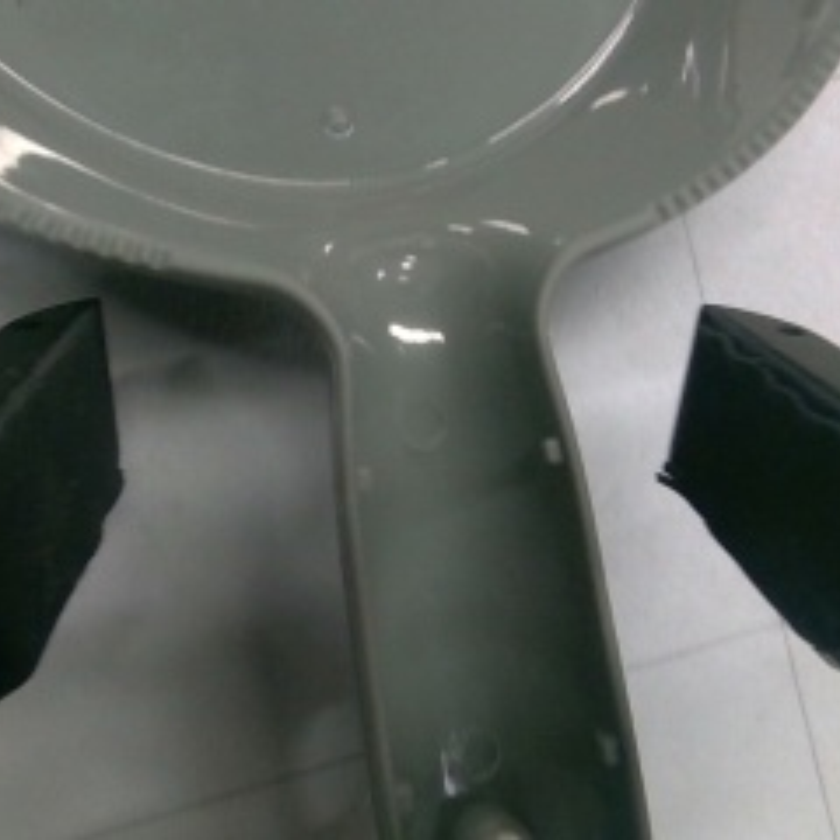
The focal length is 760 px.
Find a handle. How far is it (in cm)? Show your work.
Location: (491, 673)
Endpoints: (349, 561), (585, 528)
Size in pixels = √((585 - 349)² + (561 - 528)²) = 238 px
True size ≈ 2.8 cm
Depth = focal length · true size / size in pixels = 760 · 2.8 / 238 = 8.9 cm
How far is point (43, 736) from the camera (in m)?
0.11
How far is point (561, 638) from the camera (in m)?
0.09
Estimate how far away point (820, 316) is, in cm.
13.4
